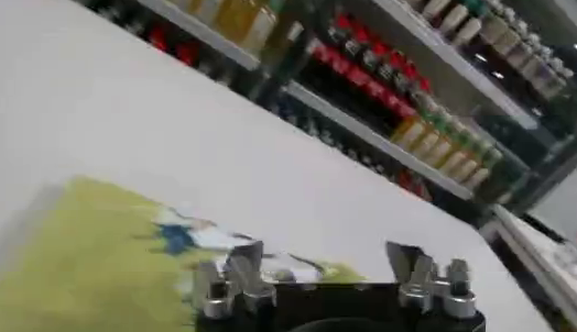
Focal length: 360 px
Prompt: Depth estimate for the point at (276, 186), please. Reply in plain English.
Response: In this image, the depth of the point at (276, 186) is roughly 44.0 cm.

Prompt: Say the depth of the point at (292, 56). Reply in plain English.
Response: The camera sees the point at (292, 56) at a depth of 97.4 cm.

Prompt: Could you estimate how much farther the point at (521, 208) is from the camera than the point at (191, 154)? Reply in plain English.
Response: In this image, the point at (521, 208) is behind the point at (191, 154) by roughly 201.7 cm.

